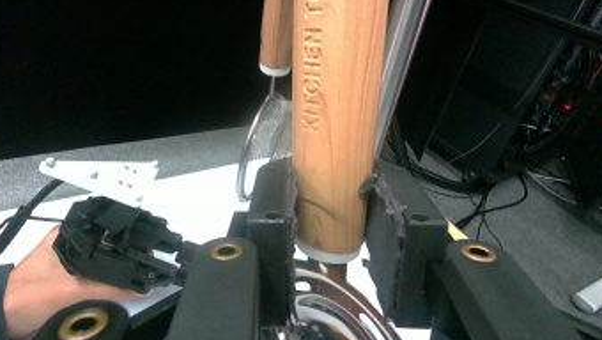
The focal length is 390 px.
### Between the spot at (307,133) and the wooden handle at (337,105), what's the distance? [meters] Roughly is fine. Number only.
0.01

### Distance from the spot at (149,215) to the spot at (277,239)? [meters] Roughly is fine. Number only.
0.31

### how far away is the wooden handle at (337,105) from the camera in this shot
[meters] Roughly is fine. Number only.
0.09

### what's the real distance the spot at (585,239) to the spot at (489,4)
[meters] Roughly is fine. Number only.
1.06

